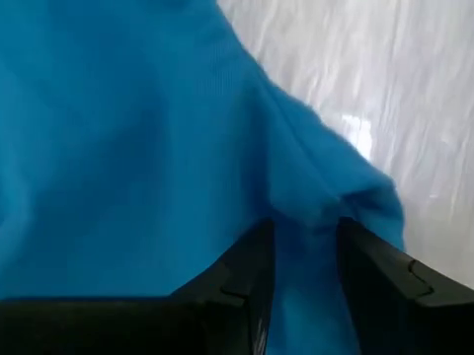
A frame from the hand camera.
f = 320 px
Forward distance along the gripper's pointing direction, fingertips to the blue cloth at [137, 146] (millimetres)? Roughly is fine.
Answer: ~24 millimetres
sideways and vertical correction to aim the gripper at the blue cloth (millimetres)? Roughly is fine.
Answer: Left: 63 millimetres, up: 24 millimetres
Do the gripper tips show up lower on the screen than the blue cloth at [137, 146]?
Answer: Yes
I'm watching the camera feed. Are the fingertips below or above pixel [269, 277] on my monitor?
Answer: Above
